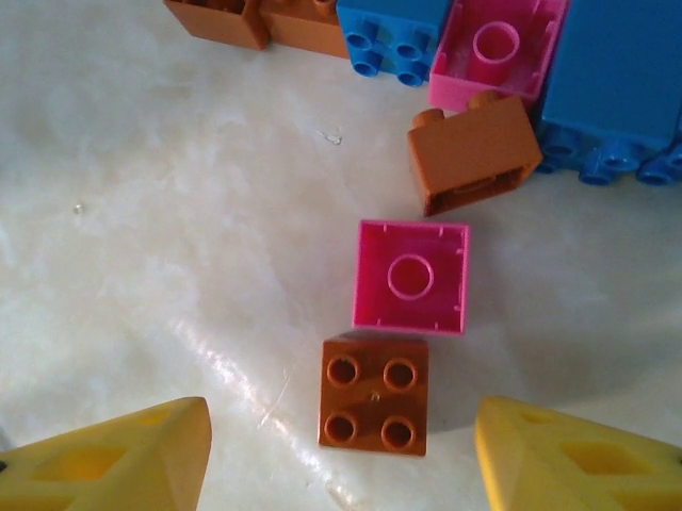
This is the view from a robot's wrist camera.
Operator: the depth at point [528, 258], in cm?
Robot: Roughly 13.6 cm.
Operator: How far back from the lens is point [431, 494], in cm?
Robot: Roughly 13.3 cm.
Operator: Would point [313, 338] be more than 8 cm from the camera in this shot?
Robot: Yes.
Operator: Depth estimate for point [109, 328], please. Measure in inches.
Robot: Roughly 6.2 in.
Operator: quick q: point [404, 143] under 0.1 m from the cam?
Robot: No.
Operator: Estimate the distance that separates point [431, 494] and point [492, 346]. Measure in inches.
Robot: Roughly 2.0 in.
